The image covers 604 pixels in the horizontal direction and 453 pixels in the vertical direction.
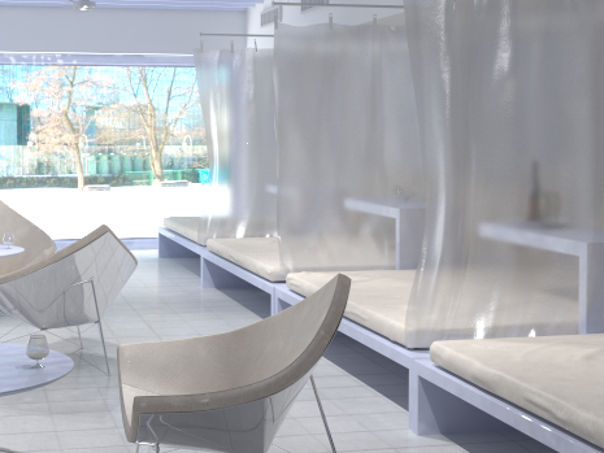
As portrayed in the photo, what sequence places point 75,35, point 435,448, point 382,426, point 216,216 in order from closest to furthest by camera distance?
point 435,448 < point 382,426 < point 216,216 < point 75,35

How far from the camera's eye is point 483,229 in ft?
15.7

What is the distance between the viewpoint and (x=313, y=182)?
270 inches

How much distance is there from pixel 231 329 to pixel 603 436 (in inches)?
157

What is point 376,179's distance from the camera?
6992 mm

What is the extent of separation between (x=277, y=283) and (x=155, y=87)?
682cm

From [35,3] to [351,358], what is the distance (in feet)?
20.9

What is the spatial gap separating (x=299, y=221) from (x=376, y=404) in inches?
74.0

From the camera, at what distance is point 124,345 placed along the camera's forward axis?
4047 mm

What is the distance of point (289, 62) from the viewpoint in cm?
674

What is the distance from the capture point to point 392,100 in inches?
273

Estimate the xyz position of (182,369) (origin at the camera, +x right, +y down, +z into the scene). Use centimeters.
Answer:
(-42, 50, 403)

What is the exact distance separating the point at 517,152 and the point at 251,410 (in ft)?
6.38

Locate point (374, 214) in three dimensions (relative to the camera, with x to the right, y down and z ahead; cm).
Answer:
(44, -7, 700)

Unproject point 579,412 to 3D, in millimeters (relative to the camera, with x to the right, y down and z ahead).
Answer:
(819, 547, 3491)

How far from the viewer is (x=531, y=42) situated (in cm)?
475

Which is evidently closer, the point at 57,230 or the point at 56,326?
the point at 56,326

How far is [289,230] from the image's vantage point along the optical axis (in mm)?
6848

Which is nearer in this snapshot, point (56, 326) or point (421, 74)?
point (421, 74)

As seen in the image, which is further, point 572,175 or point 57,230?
point 57,230

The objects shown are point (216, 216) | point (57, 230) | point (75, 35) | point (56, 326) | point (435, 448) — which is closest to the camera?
point (435, 448)

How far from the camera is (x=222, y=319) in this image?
7.47 metres

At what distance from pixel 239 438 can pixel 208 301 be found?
4.82 meters
